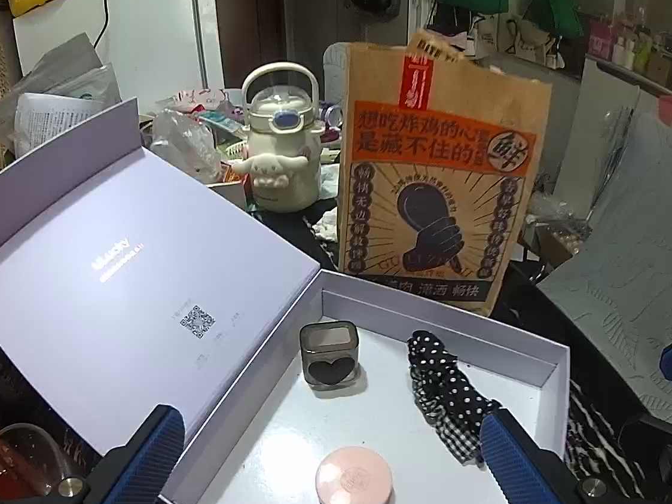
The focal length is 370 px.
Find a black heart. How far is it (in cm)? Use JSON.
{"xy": [332, 371], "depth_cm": 27.8}
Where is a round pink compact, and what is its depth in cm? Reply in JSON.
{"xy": [355, 486], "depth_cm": 21.3}
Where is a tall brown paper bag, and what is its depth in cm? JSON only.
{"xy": [442, 210], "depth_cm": 27.1}
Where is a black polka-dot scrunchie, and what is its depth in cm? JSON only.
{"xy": [445, 396], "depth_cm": 24.4}
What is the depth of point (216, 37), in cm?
70.2
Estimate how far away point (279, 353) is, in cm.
28.2
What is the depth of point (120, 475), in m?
0.072
